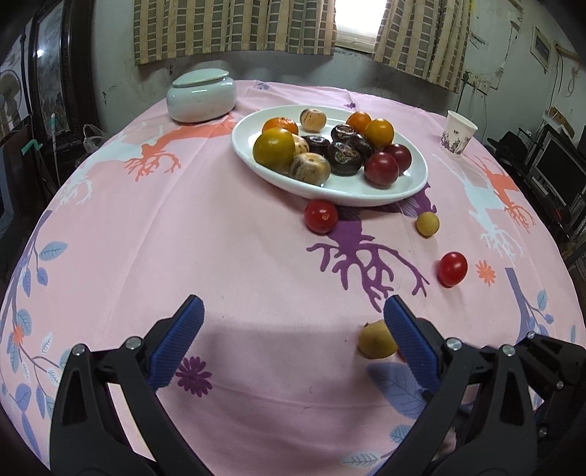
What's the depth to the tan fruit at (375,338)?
The tan fruit at (375,338) sits about 12.4 cm away.

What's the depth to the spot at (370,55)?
The spot at (370,55) sits about 73.6 cm away.

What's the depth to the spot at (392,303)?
The spot at (392,303) sits about 10.1 cm away.

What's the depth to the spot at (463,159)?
The spot at (463,159) sits about 35.7 cm away.

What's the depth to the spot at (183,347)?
The spot at (183,347) sits about 8.3 cm away.

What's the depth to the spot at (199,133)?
The spot at (199,133) sits about 31.0 cm away.

